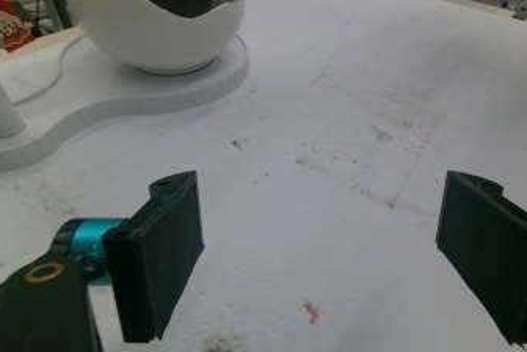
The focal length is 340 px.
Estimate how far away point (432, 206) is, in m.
0.23
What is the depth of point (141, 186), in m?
0.22
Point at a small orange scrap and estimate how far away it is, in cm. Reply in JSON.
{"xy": [314, 310], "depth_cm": 16.9}
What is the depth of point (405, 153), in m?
0.26
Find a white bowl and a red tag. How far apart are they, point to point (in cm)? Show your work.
White bowl: at (167, 43), depth ≈ 25.0 cm
Red tag: at (19, 35), depth ≈ 19.7 cm
Offset in the image plane ≈ 6.9 cm
Depth offset = 25.0 - 19.7 = 5.3 cm
Distance = sqrt(offset in the image plane^2 + depth offset^2) = sqrt(6.9^2 + 5.3^2) = 8.7 cm
